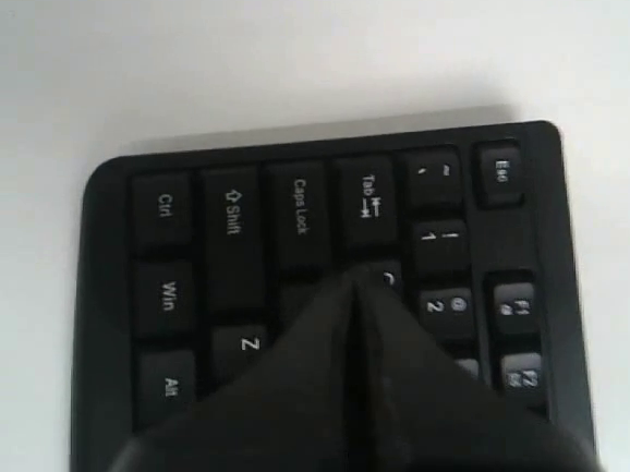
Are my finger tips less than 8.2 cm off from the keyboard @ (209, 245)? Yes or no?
Yes.
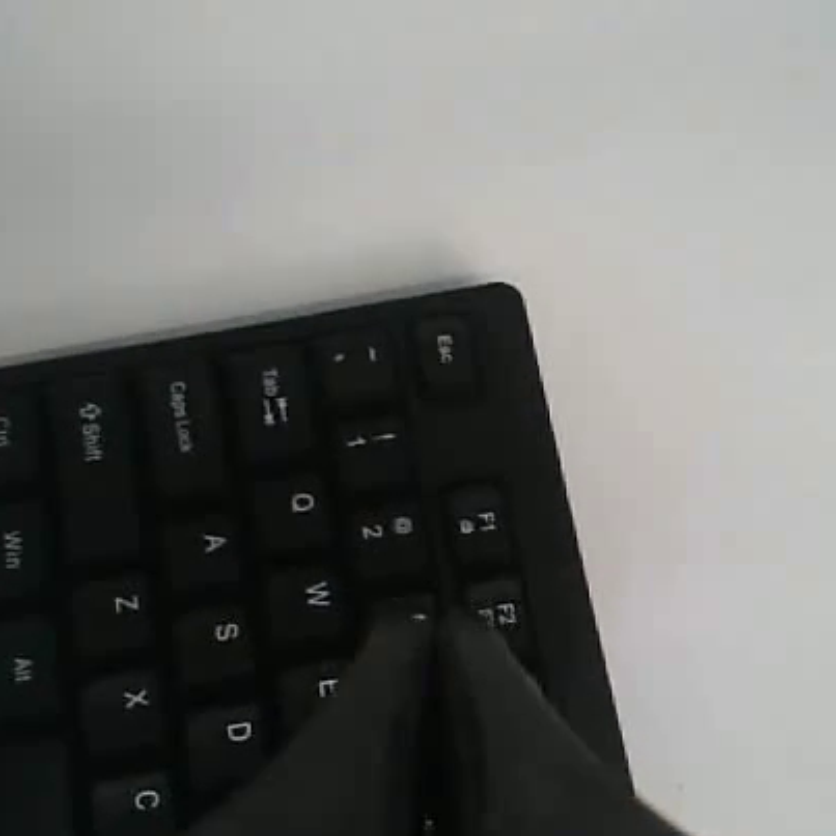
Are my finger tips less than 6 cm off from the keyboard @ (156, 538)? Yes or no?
No.
